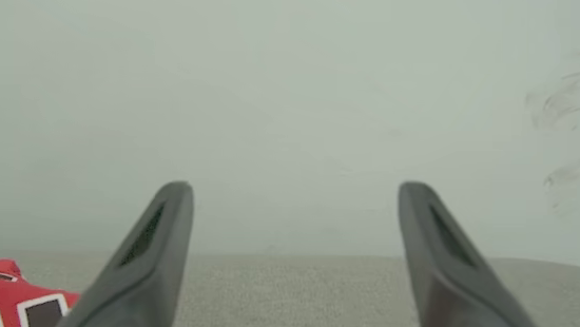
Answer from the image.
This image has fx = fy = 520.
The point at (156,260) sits 86 millimeters from the camera.
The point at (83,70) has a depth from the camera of 579 millimeters.
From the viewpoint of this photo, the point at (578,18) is 572 millimeters away.
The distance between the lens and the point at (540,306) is 405 millimeters.
